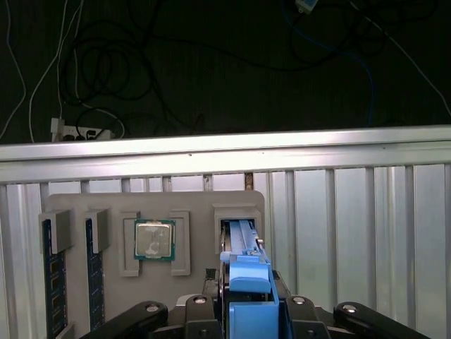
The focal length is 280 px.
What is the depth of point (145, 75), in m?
1.098
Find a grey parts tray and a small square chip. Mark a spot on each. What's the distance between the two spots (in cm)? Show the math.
Grey parts tray: pixel (132, 282), depth ~ 26.5 cm
Small square chip: pixel (153, 234), depth ~ 25.2 cm
Difference across the image ~ 5.4 cm
Depth difference = 26.5 - 25.2 = 1.3 cm
Distance = sqrt(difference across the image**2 + depth difference**2) = sqrt(5.4**2 + 1.3**2) = 5.6 cm
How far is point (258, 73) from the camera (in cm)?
111.1
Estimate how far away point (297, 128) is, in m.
1.128
